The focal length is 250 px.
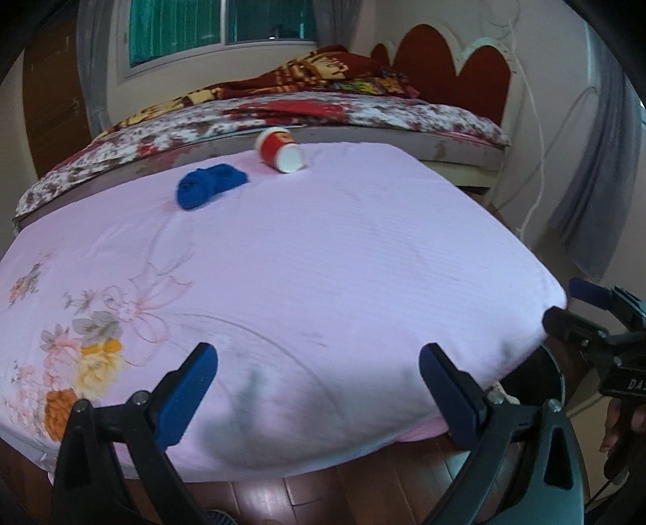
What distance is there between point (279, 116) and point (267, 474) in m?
0.660

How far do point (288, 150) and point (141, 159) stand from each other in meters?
0.410

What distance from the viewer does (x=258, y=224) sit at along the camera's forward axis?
0.925 feet

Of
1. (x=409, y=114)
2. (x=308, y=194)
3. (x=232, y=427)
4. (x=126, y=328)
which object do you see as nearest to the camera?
(x=232, y=427)

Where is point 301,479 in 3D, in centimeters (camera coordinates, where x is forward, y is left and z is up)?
(39.8, 3.0, -44.1)

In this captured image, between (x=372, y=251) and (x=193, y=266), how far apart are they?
0.606ft

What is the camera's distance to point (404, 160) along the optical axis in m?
0.455

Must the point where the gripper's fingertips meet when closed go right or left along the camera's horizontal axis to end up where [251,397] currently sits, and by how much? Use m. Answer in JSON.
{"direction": "left", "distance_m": 0.042}

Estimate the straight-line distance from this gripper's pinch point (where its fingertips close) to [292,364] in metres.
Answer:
0.046

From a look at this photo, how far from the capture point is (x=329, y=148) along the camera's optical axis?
487mm

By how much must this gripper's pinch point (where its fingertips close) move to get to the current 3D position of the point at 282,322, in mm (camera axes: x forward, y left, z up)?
(57, 25, -2)

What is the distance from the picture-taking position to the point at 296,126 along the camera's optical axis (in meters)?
0.541

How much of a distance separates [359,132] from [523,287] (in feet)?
1.845

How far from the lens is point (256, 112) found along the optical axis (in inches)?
19.56

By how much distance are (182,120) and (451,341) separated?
0.678 metres

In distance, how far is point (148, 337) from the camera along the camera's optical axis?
0.560 ft

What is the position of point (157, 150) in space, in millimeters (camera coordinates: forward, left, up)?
(454, 384, 301)

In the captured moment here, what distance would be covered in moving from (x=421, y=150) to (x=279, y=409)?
31.88 inches

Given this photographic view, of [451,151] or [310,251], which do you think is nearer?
[310,251]

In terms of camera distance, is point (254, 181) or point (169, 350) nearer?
point (169, 350)

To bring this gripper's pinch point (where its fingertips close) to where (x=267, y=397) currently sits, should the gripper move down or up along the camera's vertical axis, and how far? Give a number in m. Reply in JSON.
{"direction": "down", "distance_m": 0.046}

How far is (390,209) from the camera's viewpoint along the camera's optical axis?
30.7 centimetres

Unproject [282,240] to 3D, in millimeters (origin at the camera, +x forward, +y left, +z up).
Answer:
(260, 35, 37)

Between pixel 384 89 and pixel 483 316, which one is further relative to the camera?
pixel 384 89

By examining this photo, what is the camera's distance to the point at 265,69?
1397mm

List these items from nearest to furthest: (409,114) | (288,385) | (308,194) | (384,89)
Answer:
(288,385), (308,194), (409,114), (384,89)

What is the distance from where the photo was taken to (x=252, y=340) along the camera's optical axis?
177mm
